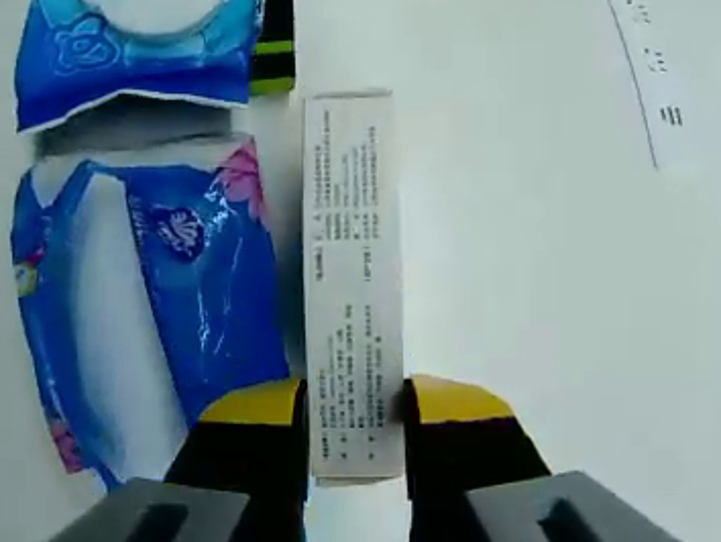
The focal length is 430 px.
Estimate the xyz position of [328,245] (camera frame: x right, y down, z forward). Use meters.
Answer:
(-0.009, -0.007, 0.123)

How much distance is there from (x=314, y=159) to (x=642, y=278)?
0.208m

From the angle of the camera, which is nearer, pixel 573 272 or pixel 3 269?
pixel 3 269

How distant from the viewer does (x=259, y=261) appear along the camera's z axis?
13.2 cm

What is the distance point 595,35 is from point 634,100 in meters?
0.050

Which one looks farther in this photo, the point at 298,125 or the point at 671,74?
the point at 671,74

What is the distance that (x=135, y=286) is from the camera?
4.40 inches

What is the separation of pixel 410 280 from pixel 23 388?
19.0cm

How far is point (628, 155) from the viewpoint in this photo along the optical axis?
21.6cm

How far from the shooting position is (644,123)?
0.221 meters

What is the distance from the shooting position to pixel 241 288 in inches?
4.96

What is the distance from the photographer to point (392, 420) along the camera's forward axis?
0.374 feet

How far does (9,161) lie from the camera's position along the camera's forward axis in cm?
14.9

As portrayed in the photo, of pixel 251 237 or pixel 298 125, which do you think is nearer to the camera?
pixel 251 237

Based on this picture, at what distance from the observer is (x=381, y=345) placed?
122 mm

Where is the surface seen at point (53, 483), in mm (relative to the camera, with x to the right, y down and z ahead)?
(-146, 114, 152)

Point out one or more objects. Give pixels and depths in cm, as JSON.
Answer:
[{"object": "long white carton", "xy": [353, 239], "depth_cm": 12.3}, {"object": "blue tissue pack", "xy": [141, 292], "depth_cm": 11.2}]

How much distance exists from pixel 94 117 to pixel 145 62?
2.04 inches
